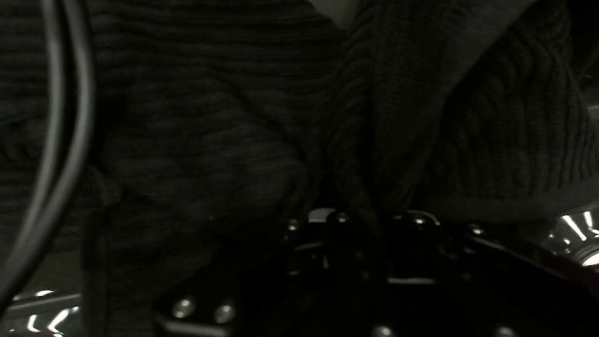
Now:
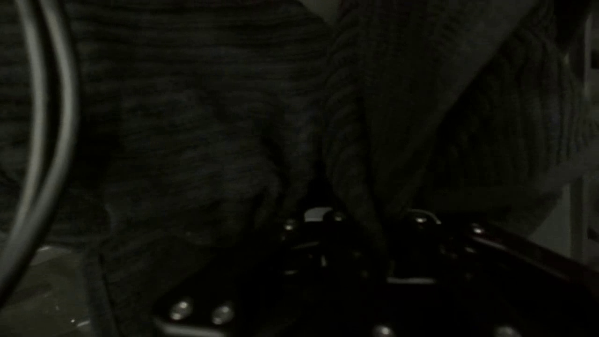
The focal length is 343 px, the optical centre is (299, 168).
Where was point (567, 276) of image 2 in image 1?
on the gripper
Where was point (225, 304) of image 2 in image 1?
on the gripper
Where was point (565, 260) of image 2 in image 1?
on the gripper
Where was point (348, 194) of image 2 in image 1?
moved
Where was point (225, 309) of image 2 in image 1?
on the gripper
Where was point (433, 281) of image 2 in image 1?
on the gripper
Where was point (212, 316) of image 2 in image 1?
on the gripper
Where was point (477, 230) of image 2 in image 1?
on the gripper
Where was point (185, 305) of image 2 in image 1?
on the gripper
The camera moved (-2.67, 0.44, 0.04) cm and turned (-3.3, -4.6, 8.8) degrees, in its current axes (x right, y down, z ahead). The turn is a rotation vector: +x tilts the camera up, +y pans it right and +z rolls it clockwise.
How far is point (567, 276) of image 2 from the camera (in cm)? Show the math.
Match in image 1: it moves with the camera, so can't triangulate
Estimated depth ≈ 9.7 cm
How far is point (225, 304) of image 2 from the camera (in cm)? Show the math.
Match in image 1: it moves with the camera, so can't triangulate
Estimated depth ≈ 8.5 cm
